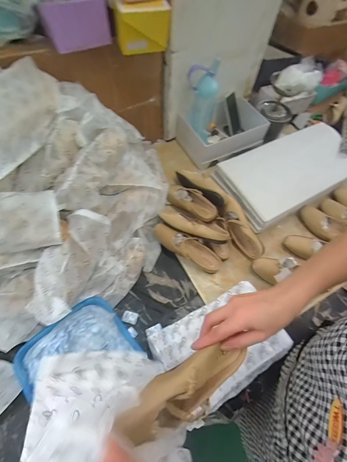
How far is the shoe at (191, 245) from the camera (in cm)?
72.5
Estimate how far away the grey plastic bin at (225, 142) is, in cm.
91.0
